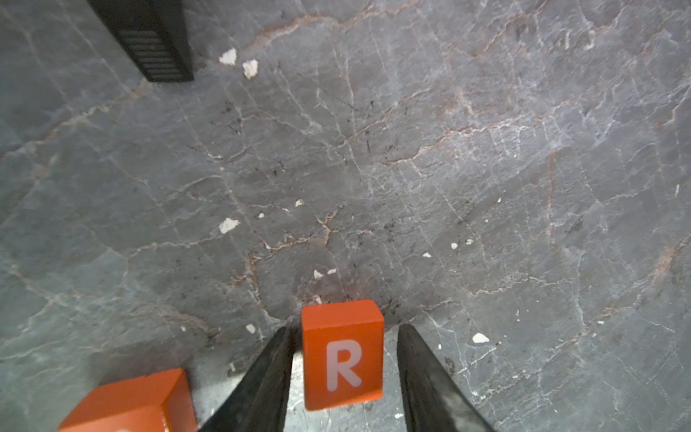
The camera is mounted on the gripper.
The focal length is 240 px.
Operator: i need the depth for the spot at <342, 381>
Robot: 8.5 cm
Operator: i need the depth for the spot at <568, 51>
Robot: 10.6 cm
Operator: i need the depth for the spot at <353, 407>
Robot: 10.6 cm
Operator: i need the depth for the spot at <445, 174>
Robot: 10.1 cm
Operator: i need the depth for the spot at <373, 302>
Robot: 9.7 cm
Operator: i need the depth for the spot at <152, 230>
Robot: 8.2 cm
